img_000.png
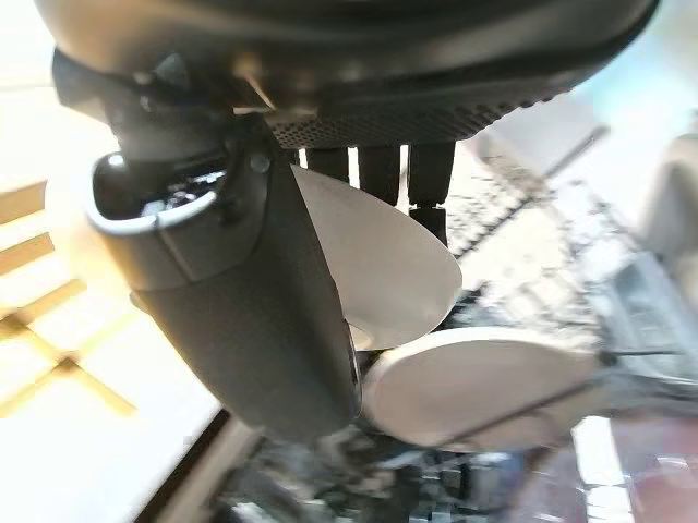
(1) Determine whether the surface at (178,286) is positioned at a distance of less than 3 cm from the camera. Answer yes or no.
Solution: No
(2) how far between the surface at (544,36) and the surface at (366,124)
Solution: ~3.7 cm
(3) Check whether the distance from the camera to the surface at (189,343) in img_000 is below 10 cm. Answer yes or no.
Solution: Yes
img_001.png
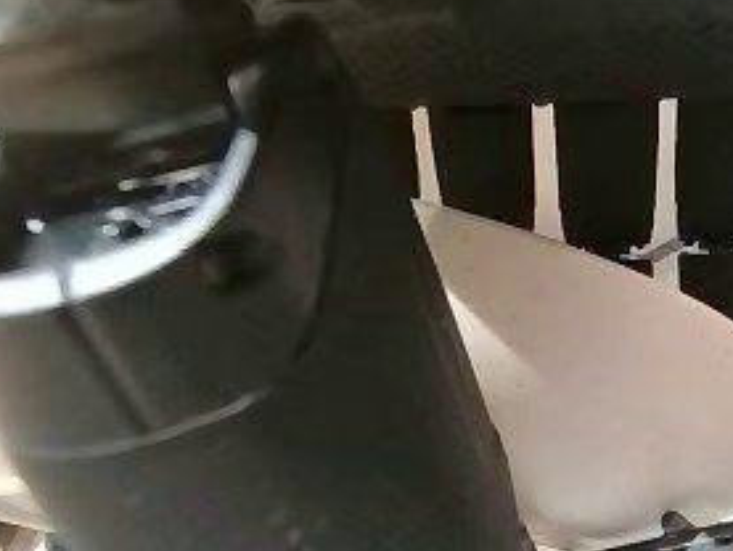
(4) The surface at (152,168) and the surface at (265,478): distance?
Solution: ~2.3 cm
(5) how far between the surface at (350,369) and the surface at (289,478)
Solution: ~1.0 cm
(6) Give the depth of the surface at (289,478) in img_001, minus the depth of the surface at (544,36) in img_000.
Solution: 2.0 cm
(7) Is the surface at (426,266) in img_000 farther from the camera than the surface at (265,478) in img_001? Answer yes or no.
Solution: Yes
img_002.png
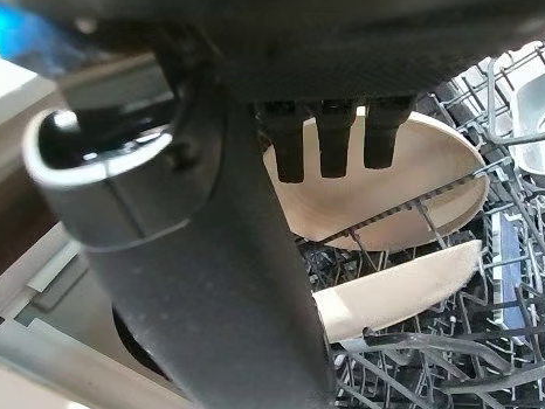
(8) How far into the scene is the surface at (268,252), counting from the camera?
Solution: ~7.1 cm
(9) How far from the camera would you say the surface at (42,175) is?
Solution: ~5.5 cm
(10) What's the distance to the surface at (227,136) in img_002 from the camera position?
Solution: ~5.9 cm
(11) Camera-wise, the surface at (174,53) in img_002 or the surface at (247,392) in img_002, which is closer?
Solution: The surface at (174,53) in img_002
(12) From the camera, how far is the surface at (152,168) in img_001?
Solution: ~5.9 cm
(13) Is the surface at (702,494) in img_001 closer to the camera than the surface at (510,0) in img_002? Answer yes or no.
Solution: No
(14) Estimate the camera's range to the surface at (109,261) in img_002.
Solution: ~6.1 cm
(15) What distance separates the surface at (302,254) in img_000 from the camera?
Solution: ~6.4 cm
